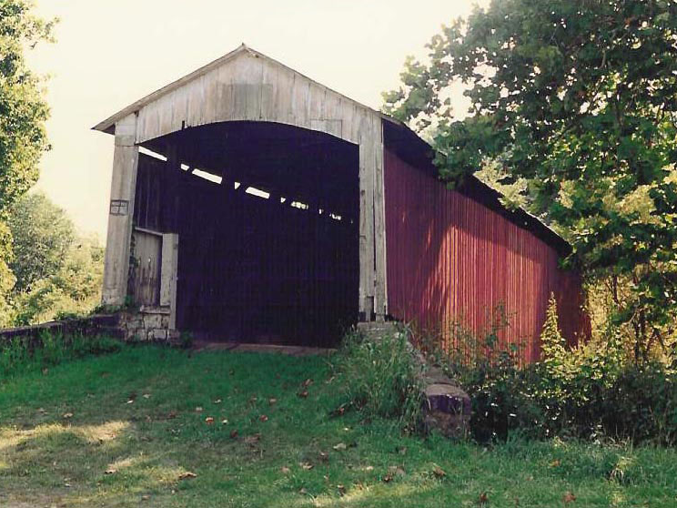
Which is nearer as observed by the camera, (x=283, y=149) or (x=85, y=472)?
(x=85, y=472)

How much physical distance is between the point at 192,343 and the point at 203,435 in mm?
5147

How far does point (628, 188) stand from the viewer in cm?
915

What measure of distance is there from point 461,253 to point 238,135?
15.3ft

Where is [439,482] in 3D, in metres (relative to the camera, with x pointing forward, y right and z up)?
(5.91, 0.80, -1.81)

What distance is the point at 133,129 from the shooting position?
1236 centimetres

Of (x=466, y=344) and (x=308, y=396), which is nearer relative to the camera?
(x=308, y=396)

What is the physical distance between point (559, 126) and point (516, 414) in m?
4.38

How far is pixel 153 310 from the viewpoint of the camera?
12.4 meters

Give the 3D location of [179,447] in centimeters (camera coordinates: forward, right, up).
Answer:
(703, -150, -183)

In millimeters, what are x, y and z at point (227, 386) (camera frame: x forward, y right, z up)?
(9427, -1413, -1678)

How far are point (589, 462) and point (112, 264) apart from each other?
836 cm

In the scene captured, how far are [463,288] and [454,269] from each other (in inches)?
20.6

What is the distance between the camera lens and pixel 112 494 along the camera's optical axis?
5.69m

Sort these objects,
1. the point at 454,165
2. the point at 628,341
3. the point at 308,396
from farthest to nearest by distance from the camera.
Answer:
the point at 628,341, the point at 454,165, the point at 308,396

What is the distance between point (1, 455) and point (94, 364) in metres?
3.77

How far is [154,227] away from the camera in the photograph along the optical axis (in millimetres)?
13012

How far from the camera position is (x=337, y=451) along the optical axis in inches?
267

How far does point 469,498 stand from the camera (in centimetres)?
552

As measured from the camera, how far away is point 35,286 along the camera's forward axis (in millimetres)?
29904

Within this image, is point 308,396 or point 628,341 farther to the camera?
point 628,341

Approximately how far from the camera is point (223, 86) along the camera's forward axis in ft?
39.0

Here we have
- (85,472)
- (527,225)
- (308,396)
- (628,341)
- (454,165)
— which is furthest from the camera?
(527,225)
